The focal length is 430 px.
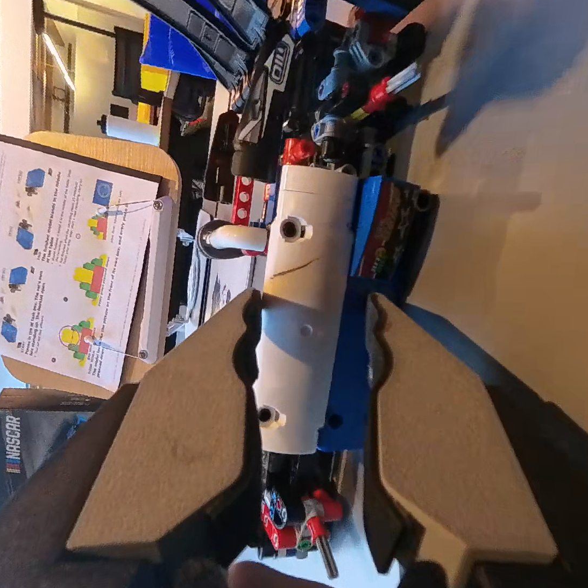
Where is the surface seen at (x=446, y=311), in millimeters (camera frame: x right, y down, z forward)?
(48, 6, 134)

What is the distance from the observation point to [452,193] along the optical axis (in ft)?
0.459

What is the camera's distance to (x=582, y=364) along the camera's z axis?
9.0cm

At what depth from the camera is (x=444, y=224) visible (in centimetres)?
14.1

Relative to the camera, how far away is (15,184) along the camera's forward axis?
2.033 ft

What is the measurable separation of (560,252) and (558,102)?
3.7cm

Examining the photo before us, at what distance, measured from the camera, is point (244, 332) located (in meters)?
0.109

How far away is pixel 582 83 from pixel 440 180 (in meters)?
0.049

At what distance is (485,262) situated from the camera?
4.79 inches

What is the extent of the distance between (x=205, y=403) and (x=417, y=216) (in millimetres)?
105

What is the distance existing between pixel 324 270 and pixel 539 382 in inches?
2.80

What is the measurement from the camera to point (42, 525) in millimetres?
65

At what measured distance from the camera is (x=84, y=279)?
0.599 meters

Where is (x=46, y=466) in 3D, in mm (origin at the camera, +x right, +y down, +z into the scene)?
(-43, 31, 75)

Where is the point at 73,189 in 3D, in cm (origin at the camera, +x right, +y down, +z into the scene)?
(-28.6, -13.2, 60.1)

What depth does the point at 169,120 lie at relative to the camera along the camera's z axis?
66.90 inches
